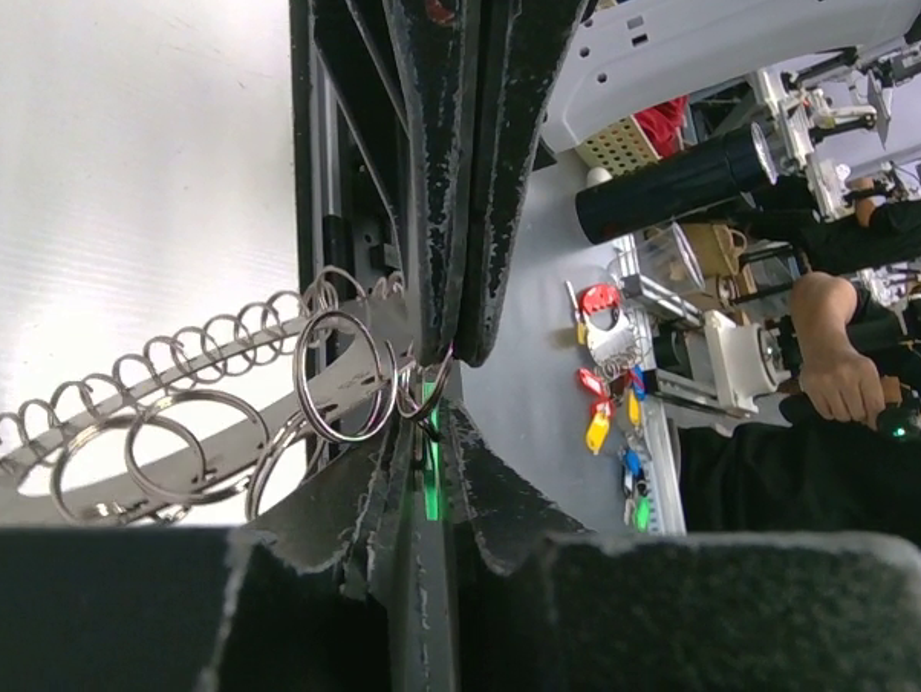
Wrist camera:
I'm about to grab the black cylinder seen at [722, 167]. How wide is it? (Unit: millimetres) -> 64 mm.
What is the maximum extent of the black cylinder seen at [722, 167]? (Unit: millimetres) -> 207 mm.
